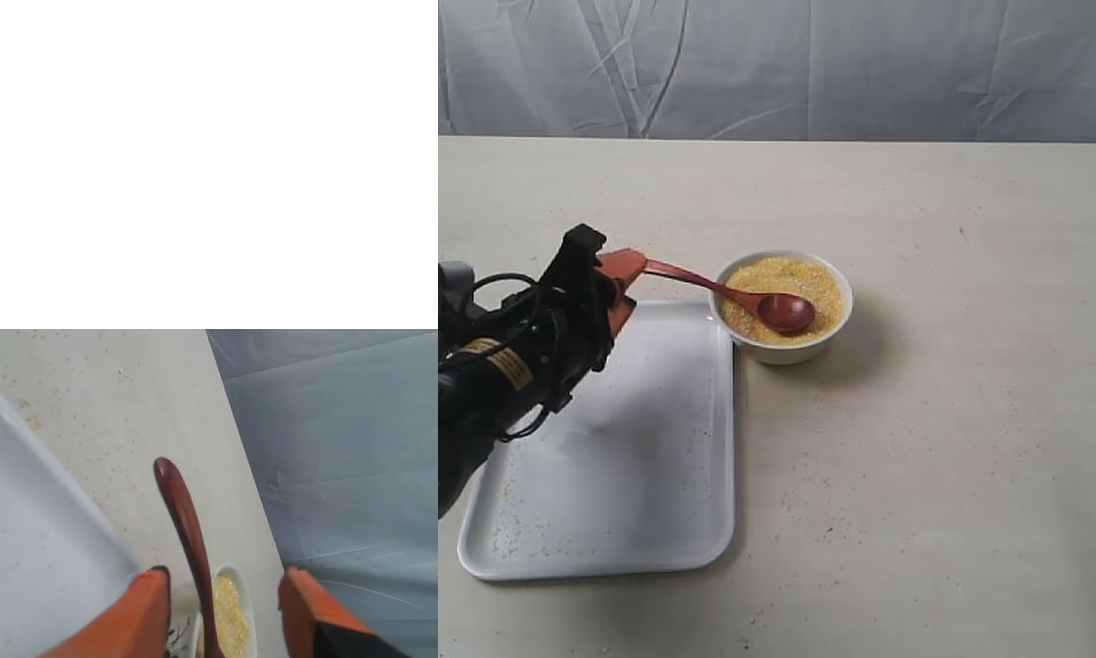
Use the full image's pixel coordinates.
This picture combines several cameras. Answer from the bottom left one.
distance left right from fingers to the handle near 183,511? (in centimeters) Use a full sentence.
The left/right displacement of the handle near 183,511 relative to the tool tip is 2.0 centimeters left.
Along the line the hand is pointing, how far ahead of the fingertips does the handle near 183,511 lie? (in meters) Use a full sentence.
The remaining forward travel before the fingers are even with the handle near 183,511 is 0.046 meters.
